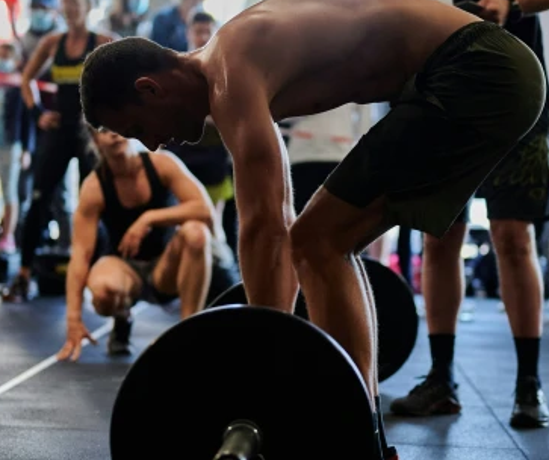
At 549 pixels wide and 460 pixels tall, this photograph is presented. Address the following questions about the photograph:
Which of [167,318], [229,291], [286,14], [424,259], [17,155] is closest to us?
[286,14]

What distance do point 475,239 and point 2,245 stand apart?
10.3 ft

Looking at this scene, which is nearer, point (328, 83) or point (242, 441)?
point (242, 441)

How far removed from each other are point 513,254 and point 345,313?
1247 mm

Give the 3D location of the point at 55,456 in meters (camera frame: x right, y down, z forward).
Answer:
(-0.46, 0.48, 2.85)

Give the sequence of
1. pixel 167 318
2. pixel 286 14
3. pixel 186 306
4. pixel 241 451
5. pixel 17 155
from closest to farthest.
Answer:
pixel 241 451 → pixel 286 14 → pixel 186 306 → pixel 167 318 → pixel 17 155

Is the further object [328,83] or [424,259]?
[424,259]

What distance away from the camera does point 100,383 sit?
404 centimetres

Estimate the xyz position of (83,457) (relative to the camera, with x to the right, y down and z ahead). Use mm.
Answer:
(-400, 478, 2835)

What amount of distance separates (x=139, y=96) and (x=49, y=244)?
659 centimetres

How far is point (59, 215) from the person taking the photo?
8.28m

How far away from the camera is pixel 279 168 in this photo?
2.05 metres

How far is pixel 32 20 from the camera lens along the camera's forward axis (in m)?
8.82

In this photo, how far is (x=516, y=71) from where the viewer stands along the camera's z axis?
2.41 m

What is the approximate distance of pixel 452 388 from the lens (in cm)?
360

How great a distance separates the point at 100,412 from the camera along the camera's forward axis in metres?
3.48

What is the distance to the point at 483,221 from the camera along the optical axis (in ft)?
33.0

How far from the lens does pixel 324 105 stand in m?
2.34

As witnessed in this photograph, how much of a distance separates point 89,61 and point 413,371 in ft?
8.48

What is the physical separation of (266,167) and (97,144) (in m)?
2.70

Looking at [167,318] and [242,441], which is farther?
[167,318]

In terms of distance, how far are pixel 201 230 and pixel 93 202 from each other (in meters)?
0.39

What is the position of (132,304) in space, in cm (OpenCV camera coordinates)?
(-51, 27, 481)
